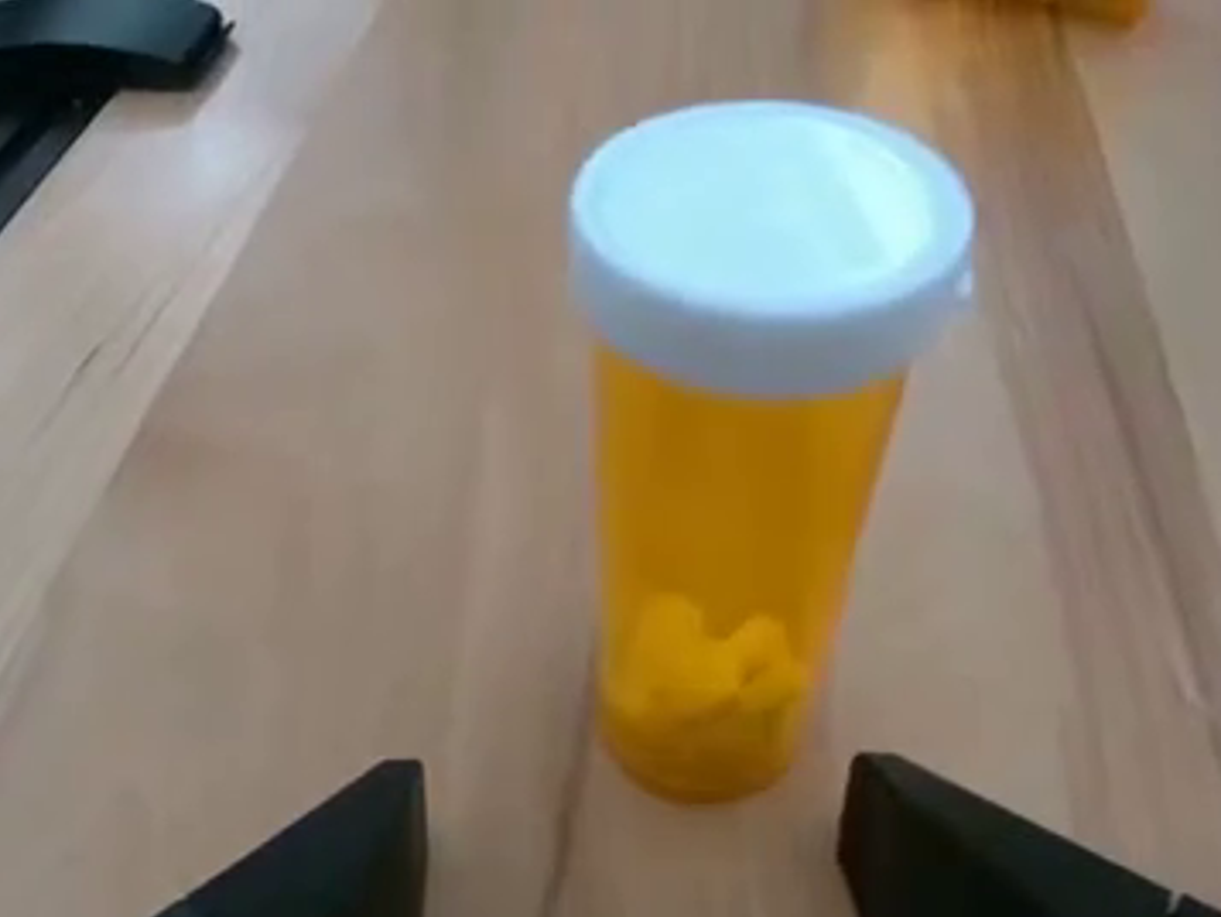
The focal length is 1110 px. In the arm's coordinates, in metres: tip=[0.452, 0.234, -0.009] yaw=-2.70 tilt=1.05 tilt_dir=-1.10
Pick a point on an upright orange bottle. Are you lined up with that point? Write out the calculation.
Upright orange bottle: pixel (760, 453)
Where the gripper would land if it went straight down: (638, 799)
Offset right in the picture ~ 0.006 m
Offset up in the picture ~ -0.004 m
Picture right, in the arm's axes = (cos(yaw), sin(yaw)) = (cos(-2.70), sin(-2.70)) = (-0.904, -0.427)
Picture up, in the arm's axes = (-sin(yaw), cos(yaw)) = (0.427, -0.904)
Move = offset right * picture right + offset up * picture up = 0.006 * (-0.904, -0.427) + (-0.004) * (0.427, -0.904) = (-0.007, 0.001) m
Goal = tip + move = (0.452, 0.234) + (-0.007, 0.001) = (0.445, 0.235) m
Distance to move = sqrt((-0.007)**2 + 0.001**2) = 0.007 m
Lined up (within 0.02 m)? 0.007 < 0.02, so yes
